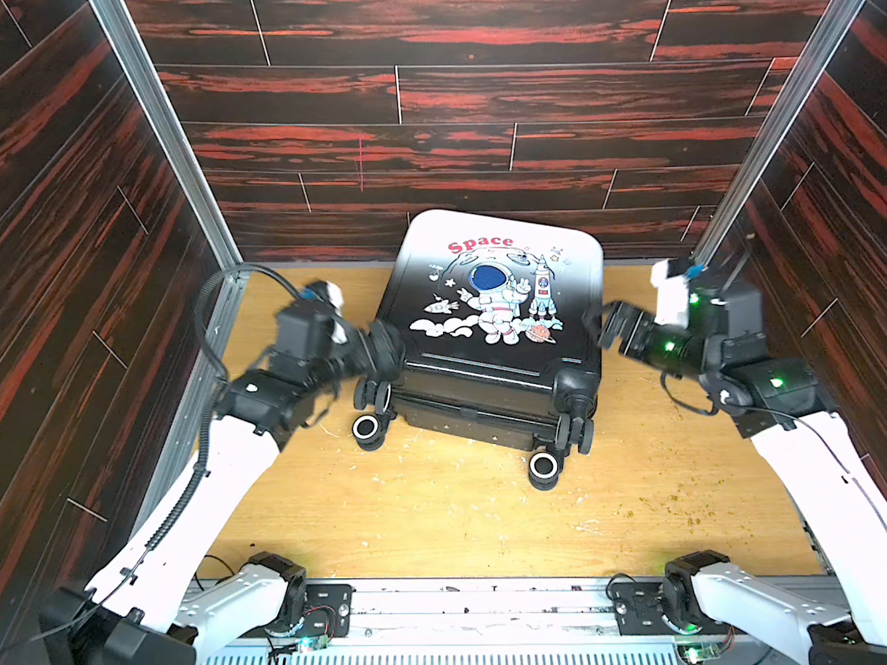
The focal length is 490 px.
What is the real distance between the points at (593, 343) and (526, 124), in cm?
45.2
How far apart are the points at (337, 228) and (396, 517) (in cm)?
65.1
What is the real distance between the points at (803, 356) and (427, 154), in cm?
81.2
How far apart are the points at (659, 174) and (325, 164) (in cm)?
71.4
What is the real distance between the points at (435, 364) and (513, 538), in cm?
33.5
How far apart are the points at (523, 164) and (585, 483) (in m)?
0.644
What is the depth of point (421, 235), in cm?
96.3
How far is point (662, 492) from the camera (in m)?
0.877
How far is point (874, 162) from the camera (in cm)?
74.6
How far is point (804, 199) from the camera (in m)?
0.892
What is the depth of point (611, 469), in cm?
89.9
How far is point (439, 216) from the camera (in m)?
0.993
